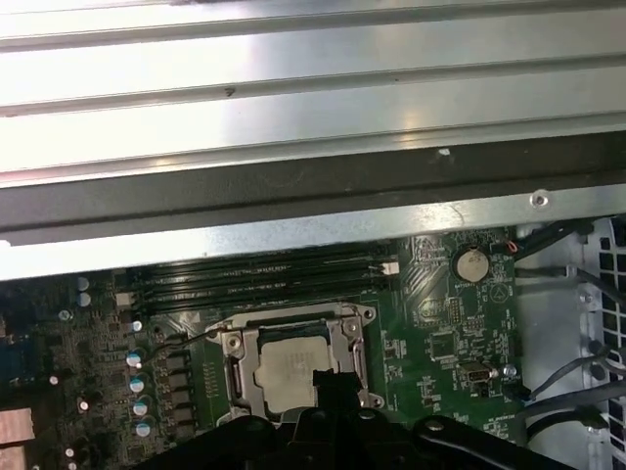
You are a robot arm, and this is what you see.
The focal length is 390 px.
**depth of the spot at pixel (369,383)
Report lengths in millimetres. Digits only.**
242

**How far into the scene is the spot at pixel (485,79), counting from the camera? Report lengths in millimetres. Digits only.**
265

**How far does the camera sit from the spot at pixel (110,340)? Report lengths in millimetres. Digits only.**
228

**Find the distance between the spot at pixel (462,371) and the camera. Report lengths in millimetres. Digits only.**
244

**Find the real distance, not the image one, between the spot at pixel (214,408) and the spot at pixel (485,79). Report lengths in millimetres. Digits only.**
280

**What distance separates the spot at pixel (507,17) from the camera? Report lengths in millimetres. Digits only.**
262

